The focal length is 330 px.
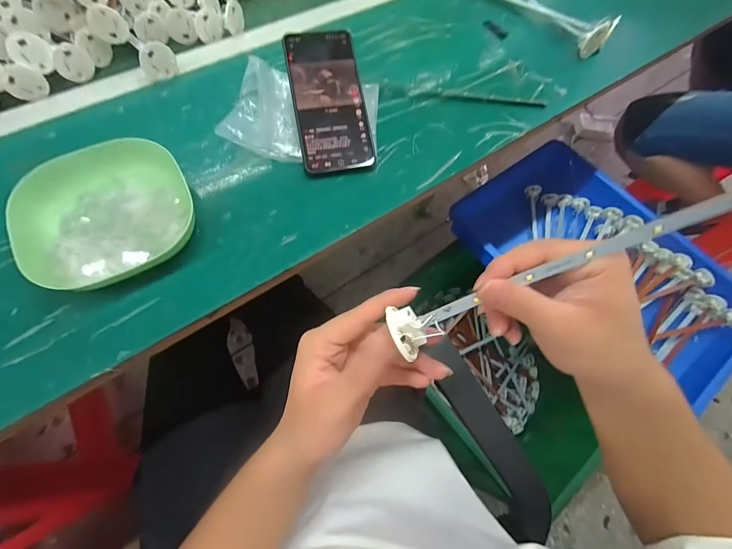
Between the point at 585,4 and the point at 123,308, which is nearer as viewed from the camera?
the point at 123,308

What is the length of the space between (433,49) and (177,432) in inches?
24.92

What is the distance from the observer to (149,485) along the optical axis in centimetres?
45.1

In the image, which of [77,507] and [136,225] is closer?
[136,225]

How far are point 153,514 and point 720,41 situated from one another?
179.6cm

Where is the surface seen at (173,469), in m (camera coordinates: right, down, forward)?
(-0.266, 0.268, 0.457)

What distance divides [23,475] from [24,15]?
0.838 meters

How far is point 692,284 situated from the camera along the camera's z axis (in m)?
0.705

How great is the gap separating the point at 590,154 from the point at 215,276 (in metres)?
1.802

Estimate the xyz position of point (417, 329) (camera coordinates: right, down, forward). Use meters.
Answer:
(0.034, 0.036, 0.217)

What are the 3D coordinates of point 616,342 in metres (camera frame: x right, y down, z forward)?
(0.147, 0.040, 0.194)

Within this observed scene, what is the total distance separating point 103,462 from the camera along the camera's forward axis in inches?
34.20

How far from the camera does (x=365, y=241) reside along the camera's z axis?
1.143 m

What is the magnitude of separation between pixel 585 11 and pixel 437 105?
765 mm

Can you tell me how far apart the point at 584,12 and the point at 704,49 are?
0.568m

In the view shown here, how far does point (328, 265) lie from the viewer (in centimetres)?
107.5

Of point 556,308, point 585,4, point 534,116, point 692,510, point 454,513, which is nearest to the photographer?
point 556,308

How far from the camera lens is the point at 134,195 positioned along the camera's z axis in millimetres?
325

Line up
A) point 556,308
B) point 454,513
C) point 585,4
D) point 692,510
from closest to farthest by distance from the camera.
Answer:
1. point 556,308
2. point 692,510
3. point 454,513
4. point 585,4

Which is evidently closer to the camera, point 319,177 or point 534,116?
point 319,177

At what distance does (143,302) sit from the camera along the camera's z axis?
0.292 metres

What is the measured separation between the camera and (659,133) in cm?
79.0

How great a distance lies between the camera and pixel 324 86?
36.3 centimetres
